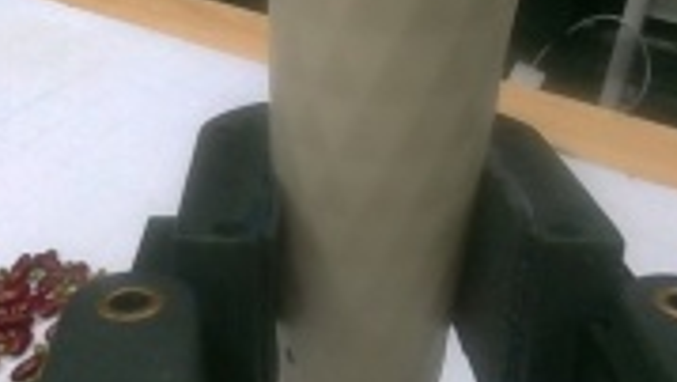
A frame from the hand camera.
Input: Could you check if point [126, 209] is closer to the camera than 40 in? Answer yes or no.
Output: yes
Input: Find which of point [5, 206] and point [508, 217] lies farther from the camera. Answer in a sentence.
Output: Comparing point [5, 206] with point [508, 217], the object at greater depth is point [5, 206].
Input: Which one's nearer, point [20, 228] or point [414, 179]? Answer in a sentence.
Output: In this photo, of point [20, 228] and point [414, 179], the one closer to the camera is point [414, 179].
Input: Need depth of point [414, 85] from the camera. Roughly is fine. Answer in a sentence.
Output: Seen from the camera, point [414, 85] lies at a depth of 3 in.
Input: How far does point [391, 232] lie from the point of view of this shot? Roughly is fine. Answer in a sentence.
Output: The estimated depth of point [391, 232] from the camera is 3 in.
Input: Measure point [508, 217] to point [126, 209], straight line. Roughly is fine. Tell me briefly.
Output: From point [508, 217] to point [126, 209] it is 13 in.
